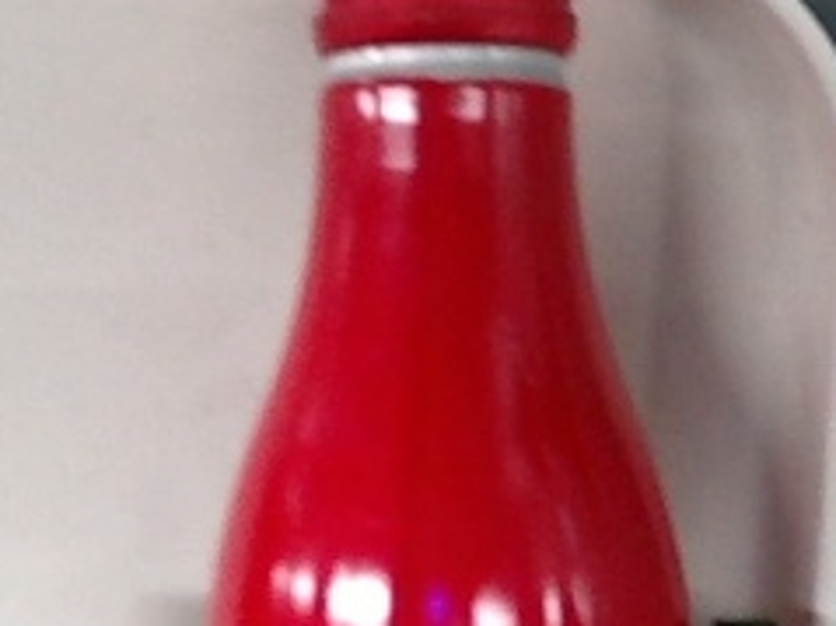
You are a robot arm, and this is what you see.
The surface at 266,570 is 4.5 cm above the work surface.
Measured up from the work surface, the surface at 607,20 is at 0.0 cm.
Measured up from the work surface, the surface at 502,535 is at 4.8 cm.
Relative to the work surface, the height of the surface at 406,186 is 4.4 cm.
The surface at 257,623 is 4.5 cm above the work surface.
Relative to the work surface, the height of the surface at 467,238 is 4.3 cm.
